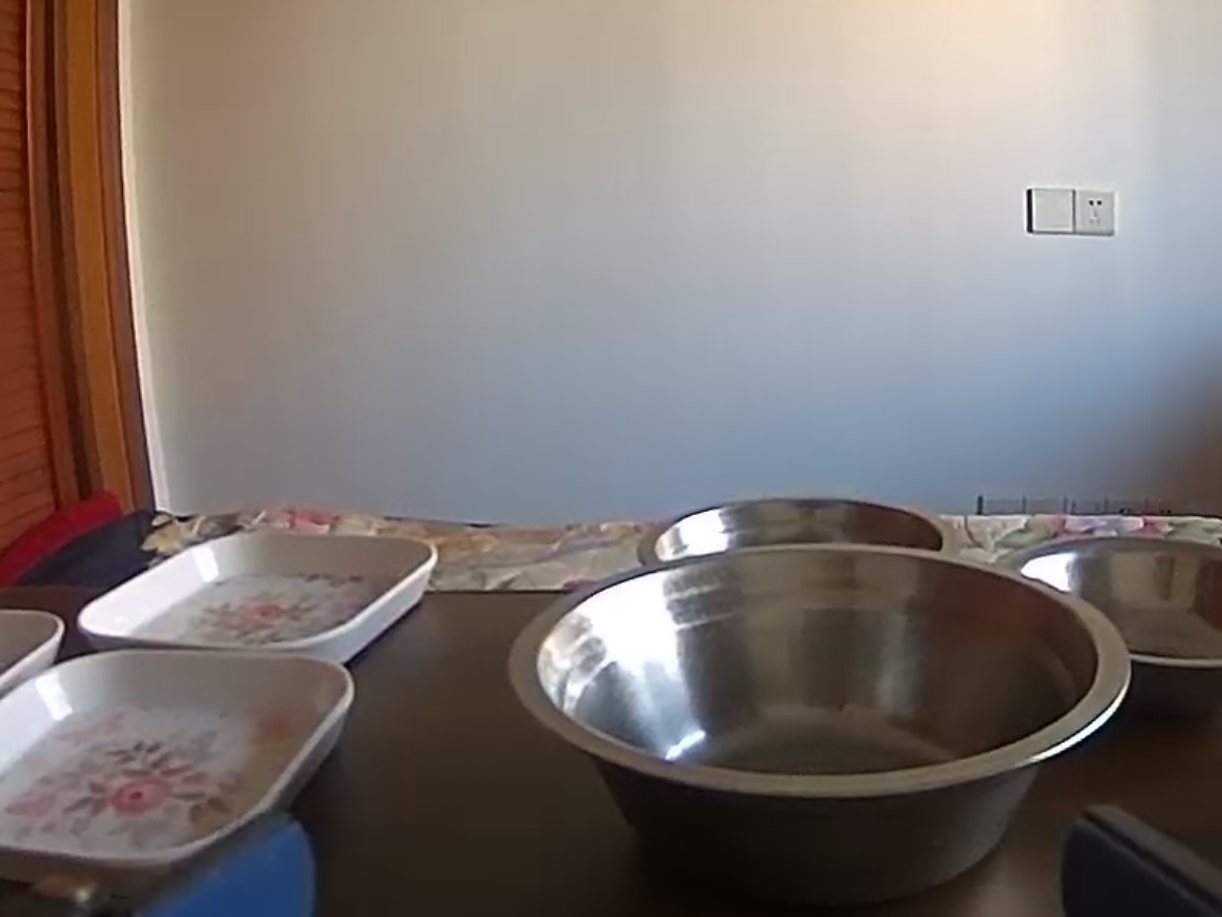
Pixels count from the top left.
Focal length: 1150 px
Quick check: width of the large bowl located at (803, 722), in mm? 136 mm
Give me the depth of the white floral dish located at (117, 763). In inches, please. 14.6 in
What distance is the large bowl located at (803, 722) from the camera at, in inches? 14.8 in
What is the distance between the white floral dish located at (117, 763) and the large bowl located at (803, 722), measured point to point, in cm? 24.5 cm
